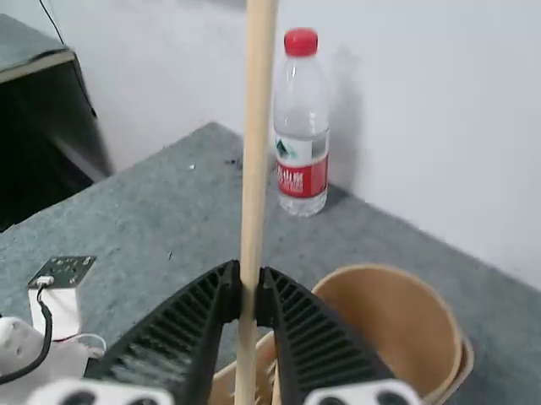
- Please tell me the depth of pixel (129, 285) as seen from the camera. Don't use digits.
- Seventeen inches
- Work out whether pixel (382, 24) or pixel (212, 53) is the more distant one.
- Pixel (212, 53)
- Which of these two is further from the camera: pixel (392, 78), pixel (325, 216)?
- Pixel (325, 216)
